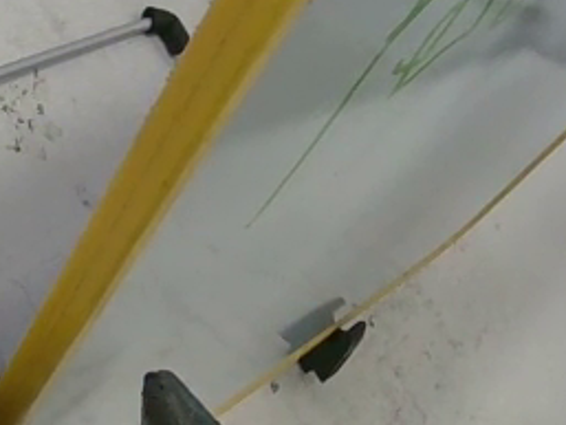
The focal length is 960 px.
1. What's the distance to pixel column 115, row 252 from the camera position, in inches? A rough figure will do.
5
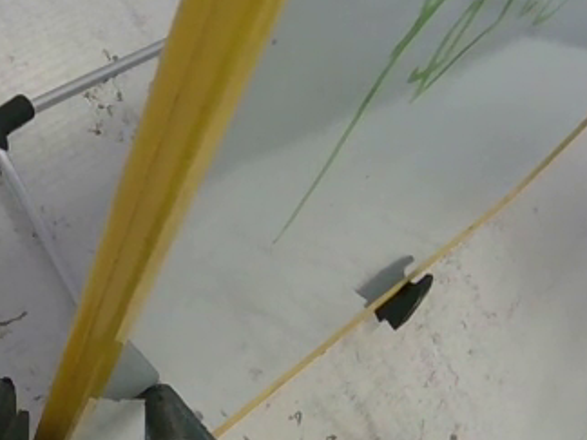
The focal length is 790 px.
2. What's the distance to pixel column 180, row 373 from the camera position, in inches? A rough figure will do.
7
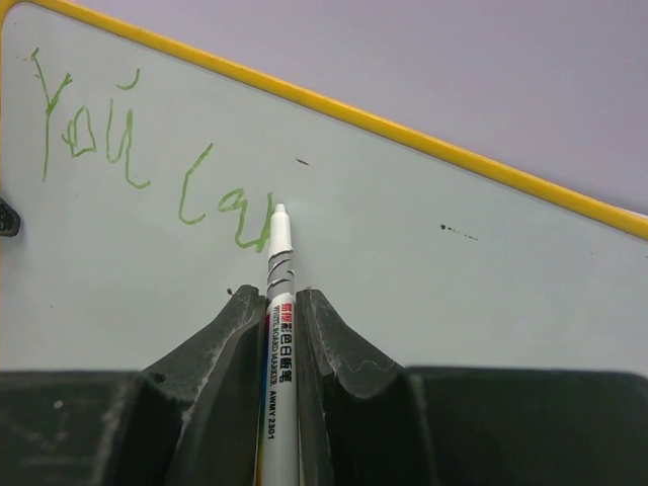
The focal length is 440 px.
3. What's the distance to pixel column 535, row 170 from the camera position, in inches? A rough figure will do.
24
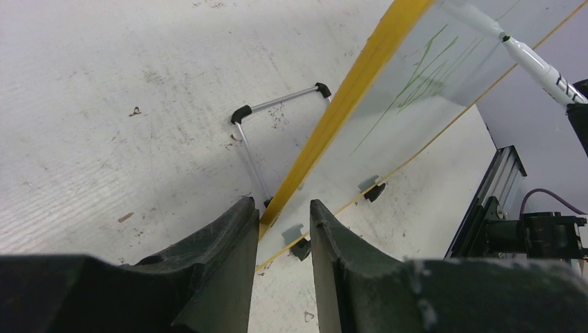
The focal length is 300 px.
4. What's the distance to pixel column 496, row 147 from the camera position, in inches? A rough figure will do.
31
